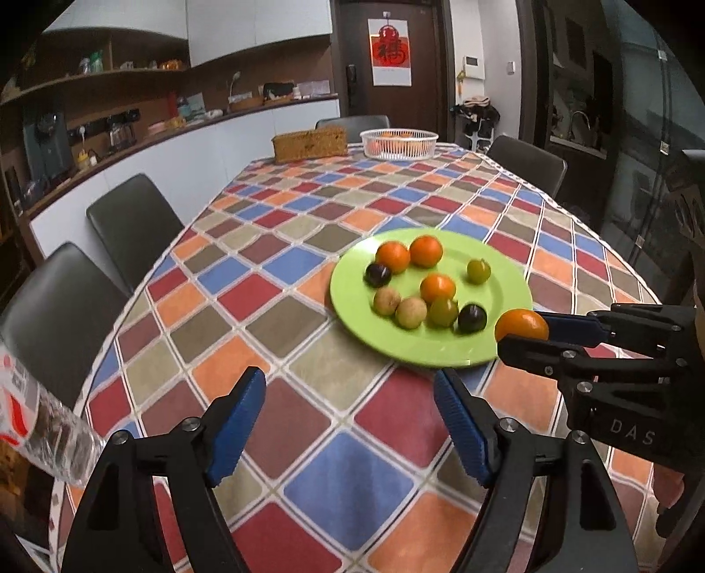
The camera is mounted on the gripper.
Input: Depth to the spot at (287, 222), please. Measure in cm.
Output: Approximately 45.4 centimeters.
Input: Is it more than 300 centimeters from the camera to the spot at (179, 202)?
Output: No.
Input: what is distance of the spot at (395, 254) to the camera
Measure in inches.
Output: Close to 11.7 inches.
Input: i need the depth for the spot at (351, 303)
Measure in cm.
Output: It's 26.5 centimeters away.
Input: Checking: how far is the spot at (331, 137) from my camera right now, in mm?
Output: Looks like 797 millimeters.
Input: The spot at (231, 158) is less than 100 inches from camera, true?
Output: Yes.
